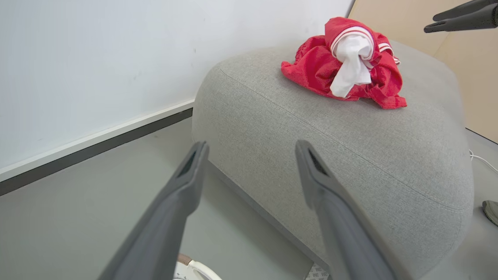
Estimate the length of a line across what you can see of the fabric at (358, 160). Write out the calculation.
Actual span ≈ 49.6 cm
Endpoints: (212, 162), (469, 159)
Apparent span = √((469 − 212)² + (162 − 159)²) = 257 px
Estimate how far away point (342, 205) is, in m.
0.07
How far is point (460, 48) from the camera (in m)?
1.12
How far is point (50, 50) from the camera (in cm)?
40.2
